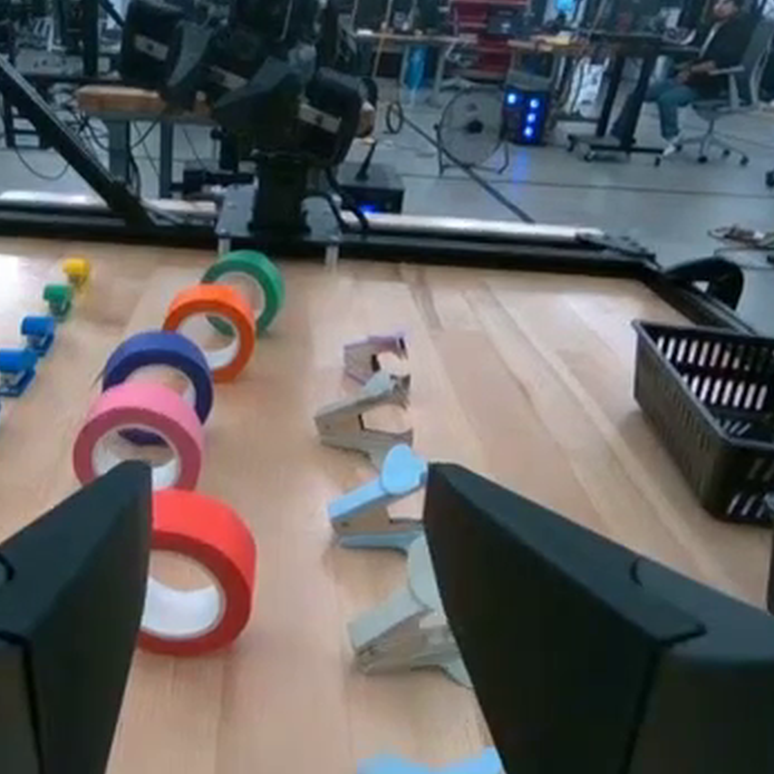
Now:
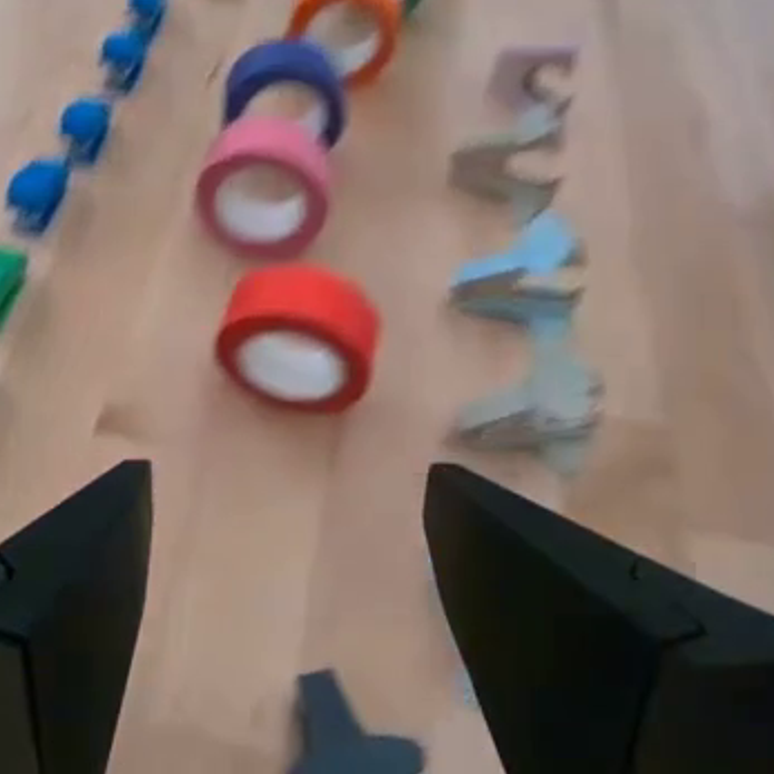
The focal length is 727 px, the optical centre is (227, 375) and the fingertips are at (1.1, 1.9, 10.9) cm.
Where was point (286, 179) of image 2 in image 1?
[162, 439]
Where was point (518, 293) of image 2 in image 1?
[394, 521]
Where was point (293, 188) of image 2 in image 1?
[169, 450]
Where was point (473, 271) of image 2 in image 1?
[347, 503]
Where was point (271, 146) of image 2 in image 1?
[146, 403]
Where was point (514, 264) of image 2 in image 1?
[383, 490]
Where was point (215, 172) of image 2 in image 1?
[93, 429]
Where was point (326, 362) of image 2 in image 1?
[208, 595]
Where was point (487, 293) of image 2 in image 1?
[366, 526]
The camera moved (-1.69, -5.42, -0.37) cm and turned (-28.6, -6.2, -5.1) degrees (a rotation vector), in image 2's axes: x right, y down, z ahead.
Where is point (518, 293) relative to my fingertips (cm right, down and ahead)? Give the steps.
Match in image 1: (394, 521)
Lens distortion: small
Without the rotation = (394, 521) rotated by (28.6, 6.2, 5.1) degrees = (488, 168)
Disparity in y = 168 - 293 = -125 px
Pixels from centre = 168 - 375 = -207 px
Depth = (focal length * move down - pixels from centre * move ahead) / disparity = (727 * (-5.42) - (-207) * (-0.37)) / (-125) = (-3940.34 - 76.59) / (-125) = -4016.93 / (-125) = 32.1 cm
Right of the camera = (x - centre x) * depth / focal length = (518 - 227) * 32.1 / 727 = 12.8 cm
Down from the camera = (y - centre y) * depth / focal length = (293 - 375) * 32.1 / 727 = -3.6 cm
From the fingertips = (right, down, depth) - fingertips = (12.8, -3.6, 32.1) - (1.1, 1.9, 10.9) = (11.7, -5.5, 21.2) cm
Would closing now pinch that exact spot? no
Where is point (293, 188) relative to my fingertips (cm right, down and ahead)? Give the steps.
Match in image 1: (169, 450)
Lens distortion: small
Without the rotation = (169, 450) rotated by (28.6, 6.2, 5.1) degrees = (258, 69)
Disparity in y = 69 - 188 = -119 px
Pixels from centre = 69 - 375 = -306 px
Depth = (focal length * move down - pixels from centre * move ahead) / disparity = (727 * (-5.42) - (-306) * (-0.37)) / (-119) = (-3940.34 - 113.22) / (-119) = -4053.56 / (-119) = 34.1 cm
Right of the camera = (x - centre x) * depth / focal length = (293 - 227) * 34.1 / 727 = 3.1 cm
Down from the camera = (y - centre y) * depth / focal length = (188 - 375) * 34.1 / 727 = -8.8 cm
From the fingertips = (right, down, depth) - fingertips = (3.1, -8.8, 34.1) - (1.1, 1.9, 10.9) = (2.0, -10.7, 23.2) cm
Would closing now pinch that exact spot? no
